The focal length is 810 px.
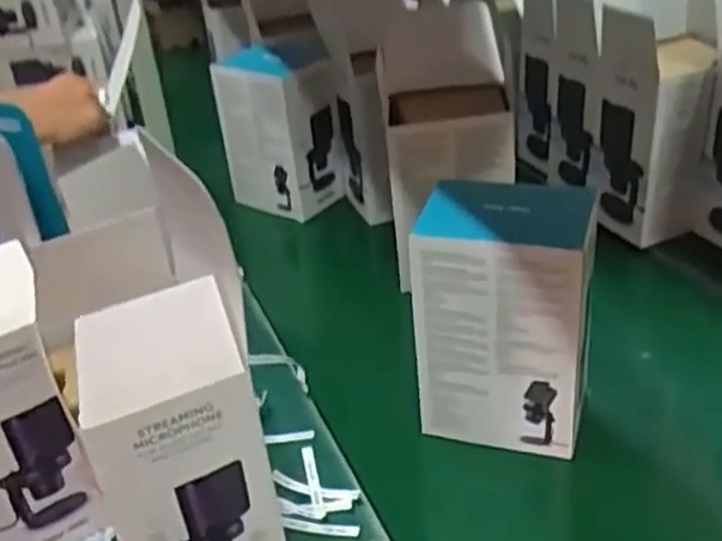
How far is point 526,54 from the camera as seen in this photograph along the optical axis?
1.25 m

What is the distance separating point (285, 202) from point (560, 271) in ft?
2.20

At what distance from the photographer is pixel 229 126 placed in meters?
1.23

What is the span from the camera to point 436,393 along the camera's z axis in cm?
78.5

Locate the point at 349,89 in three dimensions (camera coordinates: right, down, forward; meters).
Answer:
(-0.017, -0.259, 1.155)

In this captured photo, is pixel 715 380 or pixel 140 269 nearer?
pixel 140 269

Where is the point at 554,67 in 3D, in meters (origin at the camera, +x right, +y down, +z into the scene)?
(0.293, -0.307, 1.224)

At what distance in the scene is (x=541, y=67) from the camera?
1.24 m

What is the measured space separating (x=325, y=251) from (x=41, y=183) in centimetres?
66.7

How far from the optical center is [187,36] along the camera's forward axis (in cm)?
205.5

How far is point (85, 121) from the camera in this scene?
3.013ft

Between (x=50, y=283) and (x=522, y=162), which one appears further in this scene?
(x=522, y=162)

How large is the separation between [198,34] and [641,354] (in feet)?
4.96

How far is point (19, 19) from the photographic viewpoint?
4.302ft

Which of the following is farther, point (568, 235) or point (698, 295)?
point (698, 295)

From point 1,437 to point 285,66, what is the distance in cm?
68.5

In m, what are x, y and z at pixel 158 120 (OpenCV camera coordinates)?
(-0.362, -0.269, 1.441)

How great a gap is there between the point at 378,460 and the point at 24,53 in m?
0.90

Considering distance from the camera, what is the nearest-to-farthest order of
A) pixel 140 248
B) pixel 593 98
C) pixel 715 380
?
pixel 140 248, pixel 715 380, pixel 593 98

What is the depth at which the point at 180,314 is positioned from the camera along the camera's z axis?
52.4 centimetres

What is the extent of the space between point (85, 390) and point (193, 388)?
6.7 centimetres

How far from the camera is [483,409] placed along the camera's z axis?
2.550 ft

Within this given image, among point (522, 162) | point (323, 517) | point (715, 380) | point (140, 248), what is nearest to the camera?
point (140, 248)
